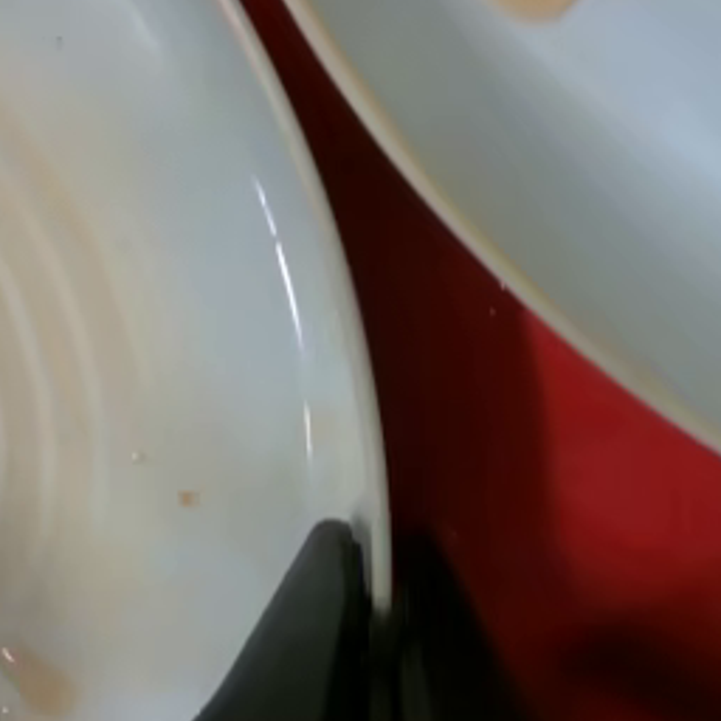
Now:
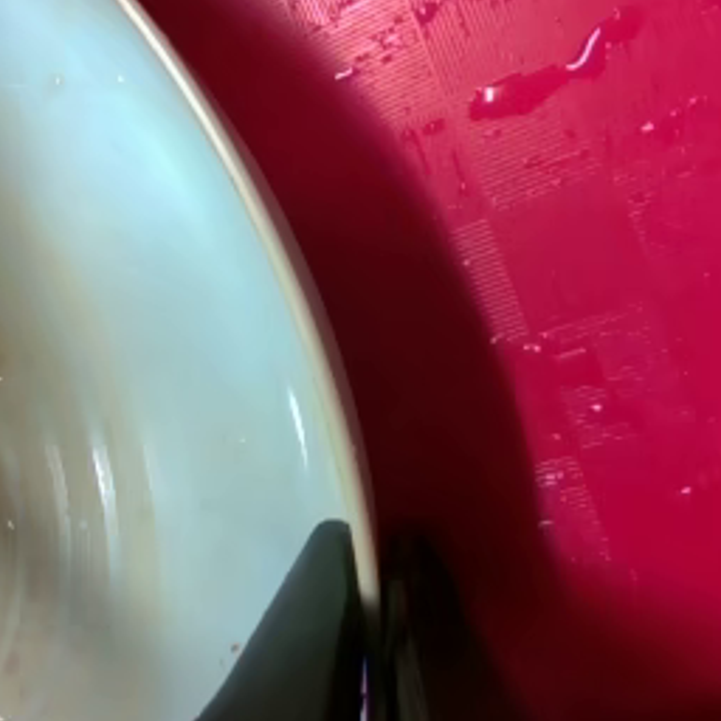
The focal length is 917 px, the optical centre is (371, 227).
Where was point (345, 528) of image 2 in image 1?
on the gripper
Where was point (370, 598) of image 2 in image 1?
on the gripper
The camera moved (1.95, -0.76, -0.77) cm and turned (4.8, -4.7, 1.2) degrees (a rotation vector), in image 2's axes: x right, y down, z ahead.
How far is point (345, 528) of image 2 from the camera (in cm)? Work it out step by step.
Match in image 1: it moves with the camera, so can't triangulate
Depth by eye ≈ 8.8 cm
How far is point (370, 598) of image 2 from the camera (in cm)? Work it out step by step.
Match in image 1: it moves with the camera, so can't triangulate
Depth by eye ≈ 8.3 cm
